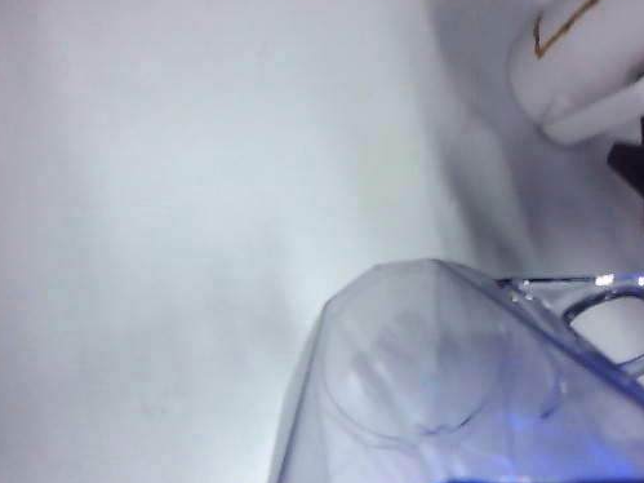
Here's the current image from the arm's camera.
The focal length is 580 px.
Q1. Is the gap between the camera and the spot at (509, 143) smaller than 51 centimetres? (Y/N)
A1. Y

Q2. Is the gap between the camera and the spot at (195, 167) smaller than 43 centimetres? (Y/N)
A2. Y

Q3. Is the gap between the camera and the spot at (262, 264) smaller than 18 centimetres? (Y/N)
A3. N

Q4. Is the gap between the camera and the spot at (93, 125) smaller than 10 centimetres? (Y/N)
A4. N

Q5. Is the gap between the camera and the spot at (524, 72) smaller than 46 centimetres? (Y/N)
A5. Y

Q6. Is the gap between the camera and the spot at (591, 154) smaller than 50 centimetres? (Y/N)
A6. Y

